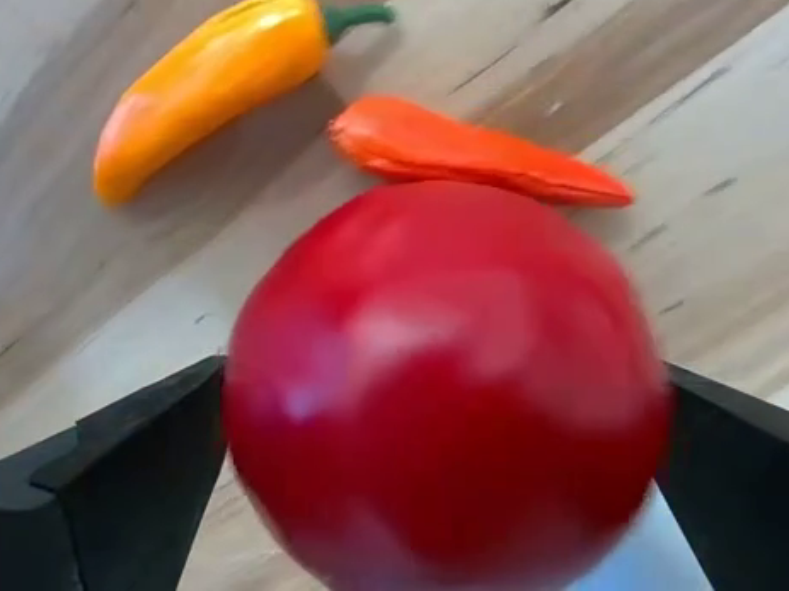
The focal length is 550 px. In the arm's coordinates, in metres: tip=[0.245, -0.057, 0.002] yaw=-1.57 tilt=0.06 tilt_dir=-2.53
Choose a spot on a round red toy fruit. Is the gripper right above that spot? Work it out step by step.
Round red toy fruit: at (449, 394)
Going straight down, the gripper lands at: (437, 385)
Offset right in the picture: about -0.002 m
Offset up in the picture: about 0.018 m
Picture right, in the arm's axes = (cos(yaw), sin(yaw)) = (cos(-1.57), sin(-1.57)) = (0.001, -1.000)
Picture up, in the arm's axes = (-sin(yaw), cos(yaw)) = (1.000, 0.001)
Move = offset right * picture right + offset up * picture up = -0.002 * (0.001, -1.000) + 0.018 * (1.000, 0.001) = (0.018, 0.002) m
New position = tip + move = (0.245, -0.057) + (0.018, 0.002) = (0.263, -0.055) m
Distance to move = sqrt(0.018^2 + 0.002^2) = 0.018 m
Lined up (within 0.02 m)? 0.018 < 0.02, so yes
